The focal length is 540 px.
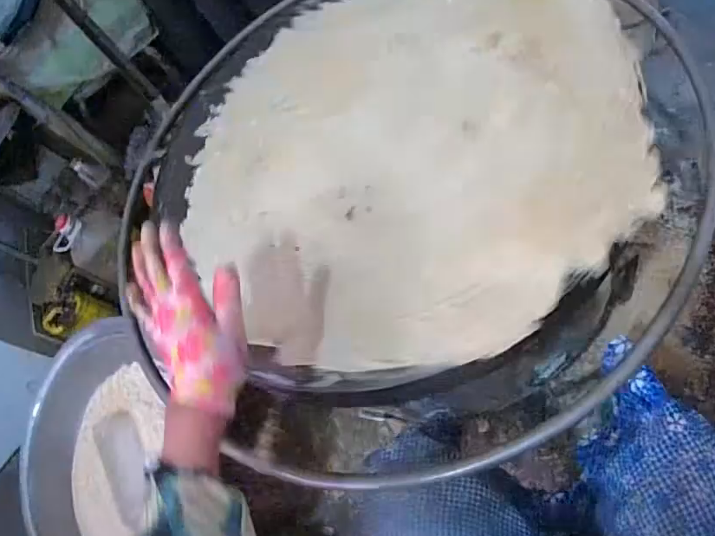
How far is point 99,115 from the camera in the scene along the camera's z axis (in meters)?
1.278

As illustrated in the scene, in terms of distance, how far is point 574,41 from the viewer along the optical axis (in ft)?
1.803

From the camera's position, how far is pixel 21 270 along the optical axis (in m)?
1.248

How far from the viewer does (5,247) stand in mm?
1247

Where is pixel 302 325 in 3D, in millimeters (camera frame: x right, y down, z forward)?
(-56, 57, 538)

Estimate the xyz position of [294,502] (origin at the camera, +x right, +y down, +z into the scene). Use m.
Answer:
(-0.137, 0.461, 0.989)

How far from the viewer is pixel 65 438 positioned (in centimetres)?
94.0

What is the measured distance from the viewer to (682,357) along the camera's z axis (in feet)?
2.667

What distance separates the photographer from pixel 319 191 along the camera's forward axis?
0.595 meters

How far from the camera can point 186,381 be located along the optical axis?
0.402m

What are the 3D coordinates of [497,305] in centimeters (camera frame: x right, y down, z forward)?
(12.5, 3.2, 46.4)

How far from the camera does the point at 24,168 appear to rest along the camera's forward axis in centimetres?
127.5
